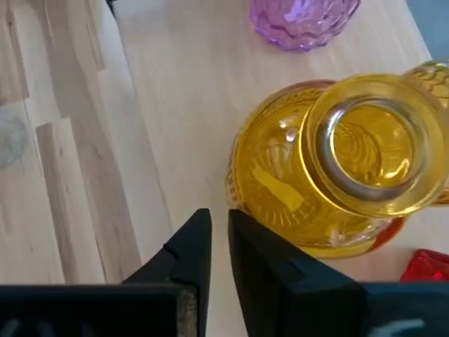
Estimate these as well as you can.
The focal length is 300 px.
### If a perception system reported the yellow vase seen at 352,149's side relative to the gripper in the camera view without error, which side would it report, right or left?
Right.

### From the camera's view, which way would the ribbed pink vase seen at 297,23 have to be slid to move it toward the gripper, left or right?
Left.

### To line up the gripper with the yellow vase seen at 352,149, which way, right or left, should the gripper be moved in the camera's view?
Right.

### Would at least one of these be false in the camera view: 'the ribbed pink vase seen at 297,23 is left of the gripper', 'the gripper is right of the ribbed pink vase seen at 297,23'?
Yes.

